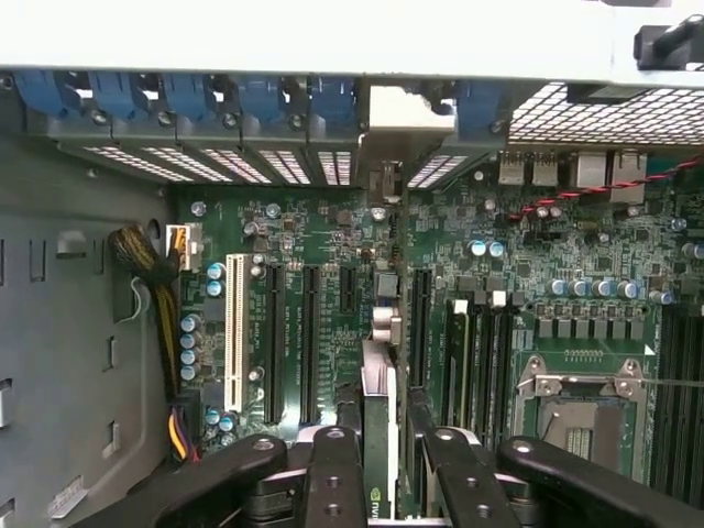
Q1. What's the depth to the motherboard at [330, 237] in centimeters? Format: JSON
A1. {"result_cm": 24.3}

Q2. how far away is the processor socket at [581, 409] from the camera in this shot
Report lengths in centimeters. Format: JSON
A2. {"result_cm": 24.7}

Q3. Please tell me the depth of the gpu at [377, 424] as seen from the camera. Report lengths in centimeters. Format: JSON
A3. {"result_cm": 13.1}

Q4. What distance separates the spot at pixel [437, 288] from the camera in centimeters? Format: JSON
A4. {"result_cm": 24.5}

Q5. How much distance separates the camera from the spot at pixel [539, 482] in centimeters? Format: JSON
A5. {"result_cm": 9.2}

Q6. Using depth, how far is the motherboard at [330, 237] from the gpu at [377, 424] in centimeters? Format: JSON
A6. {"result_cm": 13.1}

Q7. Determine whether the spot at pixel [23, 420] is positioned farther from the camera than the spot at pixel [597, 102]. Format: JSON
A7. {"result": true}

